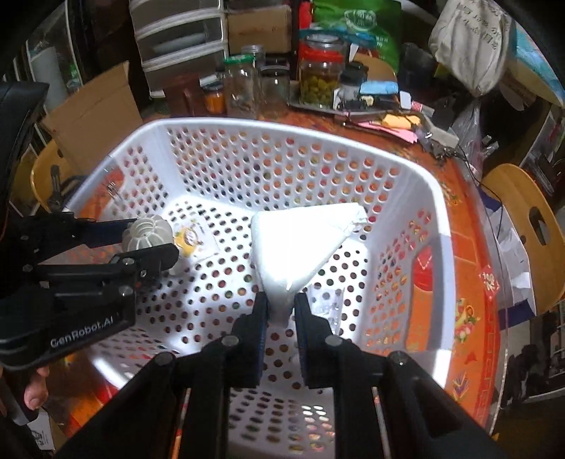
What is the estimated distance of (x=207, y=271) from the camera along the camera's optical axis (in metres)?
0.22

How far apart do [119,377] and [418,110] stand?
0.69m

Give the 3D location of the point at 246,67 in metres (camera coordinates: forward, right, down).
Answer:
(0.301, -0.062, -0.323)

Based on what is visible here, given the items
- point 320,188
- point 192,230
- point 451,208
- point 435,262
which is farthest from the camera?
point 451,208

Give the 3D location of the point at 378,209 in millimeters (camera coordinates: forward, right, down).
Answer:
(197, 97, -32)

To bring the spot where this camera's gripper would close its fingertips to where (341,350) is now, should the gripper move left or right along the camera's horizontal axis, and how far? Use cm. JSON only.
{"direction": "right", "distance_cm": 2.2}

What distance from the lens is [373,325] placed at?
6.91 inches

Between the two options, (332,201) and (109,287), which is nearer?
(109,287)

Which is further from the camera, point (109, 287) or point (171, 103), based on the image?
point (171, 103)

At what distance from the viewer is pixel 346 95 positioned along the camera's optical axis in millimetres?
407

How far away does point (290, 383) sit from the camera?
167 millimetres

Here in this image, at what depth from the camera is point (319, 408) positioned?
139mm

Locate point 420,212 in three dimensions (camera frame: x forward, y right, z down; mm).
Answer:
(146, 112, -24)

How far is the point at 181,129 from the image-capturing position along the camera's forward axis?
0.20 m

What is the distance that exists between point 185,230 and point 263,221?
0.15 metres

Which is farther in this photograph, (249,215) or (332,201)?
(249,215)

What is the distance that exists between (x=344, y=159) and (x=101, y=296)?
7.54 inches

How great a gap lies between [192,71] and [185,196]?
374 millimetres

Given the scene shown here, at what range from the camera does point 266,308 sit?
112 mm

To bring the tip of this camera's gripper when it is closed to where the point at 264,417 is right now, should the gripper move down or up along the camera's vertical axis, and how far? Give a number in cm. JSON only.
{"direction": "down", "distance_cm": 7.1}

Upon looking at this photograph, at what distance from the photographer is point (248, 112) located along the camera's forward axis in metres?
0.38

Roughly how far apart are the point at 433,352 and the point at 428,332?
15 mm

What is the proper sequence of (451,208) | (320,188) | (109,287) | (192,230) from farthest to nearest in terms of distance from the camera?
(451,208)
(192,230)
(320,188)
(109,287)

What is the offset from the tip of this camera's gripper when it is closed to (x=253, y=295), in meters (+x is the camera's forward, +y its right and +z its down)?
(0.081, -0.027, 0.016)

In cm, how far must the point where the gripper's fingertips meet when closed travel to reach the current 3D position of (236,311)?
9.1

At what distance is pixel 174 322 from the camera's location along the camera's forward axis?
0.19 metres

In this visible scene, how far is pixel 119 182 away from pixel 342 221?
22.8 cm
